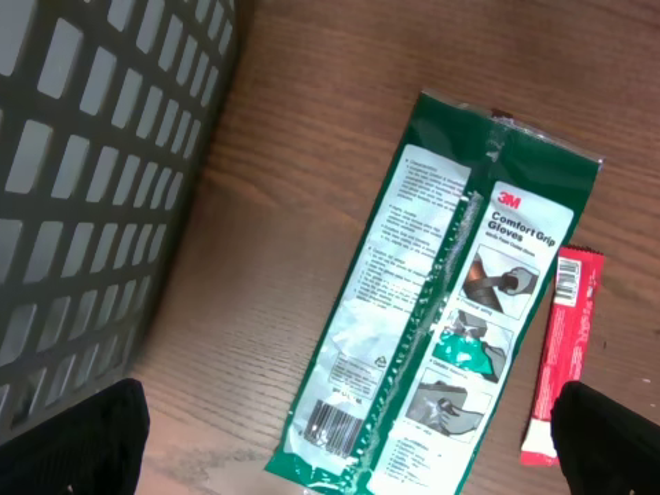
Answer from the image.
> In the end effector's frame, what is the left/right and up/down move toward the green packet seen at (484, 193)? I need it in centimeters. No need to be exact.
10 right, then 3 down
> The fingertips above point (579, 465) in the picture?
yes
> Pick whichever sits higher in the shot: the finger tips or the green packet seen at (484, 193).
the green packet seen at (484, 193)
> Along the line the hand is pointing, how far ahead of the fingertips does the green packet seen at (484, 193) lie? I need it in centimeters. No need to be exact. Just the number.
23
